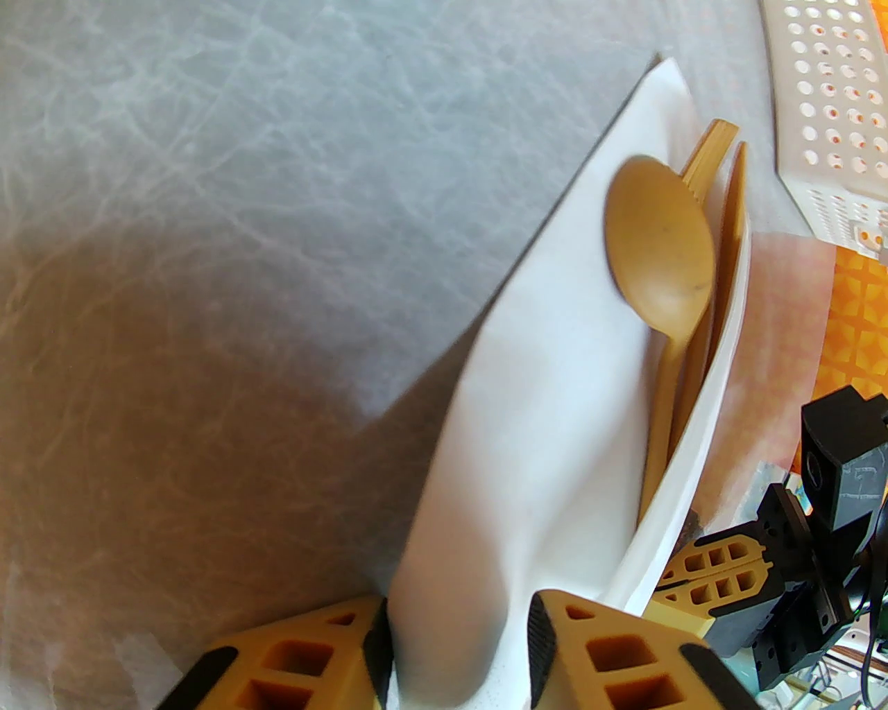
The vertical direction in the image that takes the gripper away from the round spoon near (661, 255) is down.
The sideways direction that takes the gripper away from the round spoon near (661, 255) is left.
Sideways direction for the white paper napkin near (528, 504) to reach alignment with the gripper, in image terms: left.
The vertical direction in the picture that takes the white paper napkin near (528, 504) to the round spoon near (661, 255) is up.
